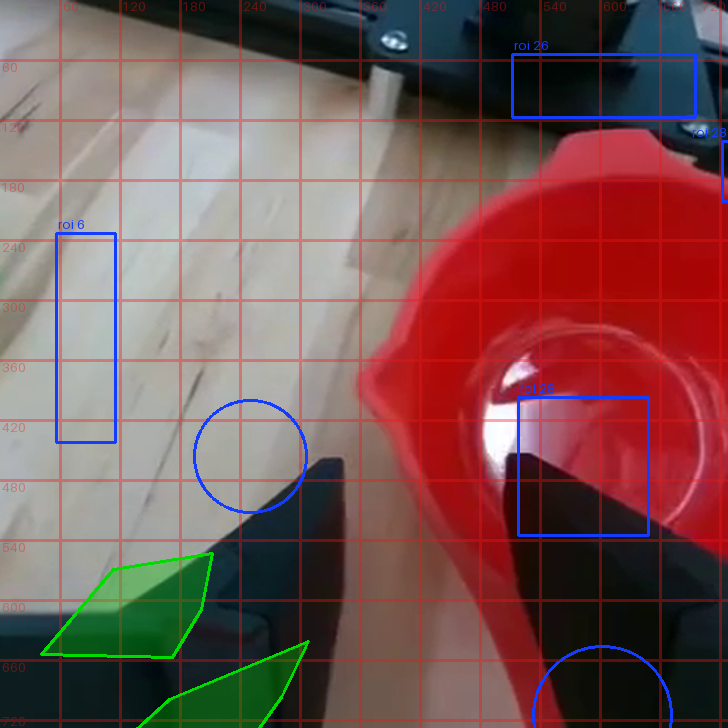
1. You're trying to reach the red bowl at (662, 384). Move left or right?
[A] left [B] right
B
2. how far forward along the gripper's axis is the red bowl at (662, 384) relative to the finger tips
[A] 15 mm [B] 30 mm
B
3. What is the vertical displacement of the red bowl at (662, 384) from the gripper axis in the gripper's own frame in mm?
Up by 6 mm
